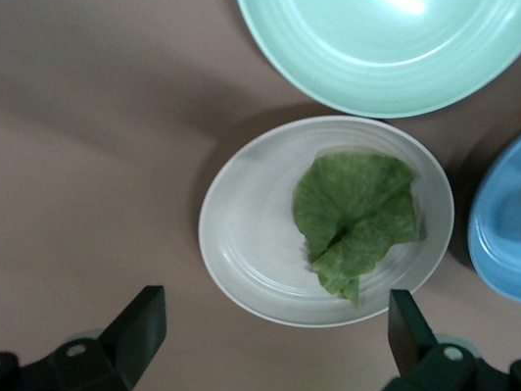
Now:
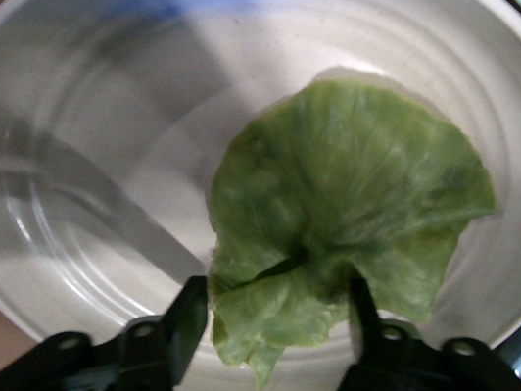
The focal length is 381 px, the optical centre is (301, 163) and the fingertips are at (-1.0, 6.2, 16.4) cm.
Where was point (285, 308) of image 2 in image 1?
[345, 255]
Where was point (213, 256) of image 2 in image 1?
[305, 246]
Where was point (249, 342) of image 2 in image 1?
[338, 279]
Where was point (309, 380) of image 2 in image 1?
[376, 299]
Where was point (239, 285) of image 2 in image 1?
[321, 254]
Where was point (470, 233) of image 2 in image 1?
[414, 189]
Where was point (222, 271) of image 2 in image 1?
[312, 251]
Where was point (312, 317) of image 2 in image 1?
[361, 256]
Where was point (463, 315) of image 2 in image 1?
[434, 226]
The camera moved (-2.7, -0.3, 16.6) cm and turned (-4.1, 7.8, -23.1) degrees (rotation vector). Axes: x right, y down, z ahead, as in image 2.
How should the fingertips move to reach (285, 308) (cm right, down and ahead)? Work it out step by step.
In image 1: (345, 255)
Lens distortion: small
Corrected for the turn = (345, 255) rotated by (4.1, -7.8, 23.1) degrees = (260, 227)
Parallax in y = 227 - 308 = -81 px
Pixels from centre = 227 - 163 = 64 px
Depth = (focal length * move down - pixels from centre * move ahead) / parallax = (381 * (-0.3) - 64 * 16.6) / (-81) = (-114.3 - 1062.4) / (-81) = -1176.7 / (-81) = 14.5 cm
Right of the camera = (x - centre x) * depth / focal length = (285 - 301) * 14.5 / 381 = -0.6 cm
Down from the camera = (y - centre y) * depth / focal length = (308 - 163) * 14.5 / 381 = 5.5 cm
From the fingertips = (right, down, depth) - fingertips = (-0.6, 5.5, 14.5) - (-1.0, 6.2, 16.4) = (0.4, -0.7, -1.9) cm
Between the fingers? yes
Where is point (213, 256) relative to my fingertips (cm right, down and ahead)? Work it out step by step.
In image 1: (305, 246)
Lens distortion: small
Corrected for the turn = (305, 246) rotated by (4.1, -7.8, 23.1) degrees = (227, 204)
Parallax in y = 204 - 256 = -52 px
Pixels from centre = 204 - 163 = 41 px
Depth = (focal length * move down - pixels from centre * move ahead) / parallax = (381 * (-0.3) - 41 * 16.6) / (-52) = (-114.3 - 680.6) / (-52) = -794.9 / (-52) = 15.3 cm
Right of the camera = (x - centre x) * depth / focal length = (213 - 301) * 15.3 / 381 = -3.5 cm
Down from the camera = (y - centre y) * depth / focal length = (256 - 163) * 15.3 / 381 = 3.7 cm
From the fingertips = (right, down, depth) - fingertips = (-3.5, 3.7, 15.3) - (-1.0, 6.2, 16.4) = (-2.5, -2.5, -1.1) cm
Between the fingers? no
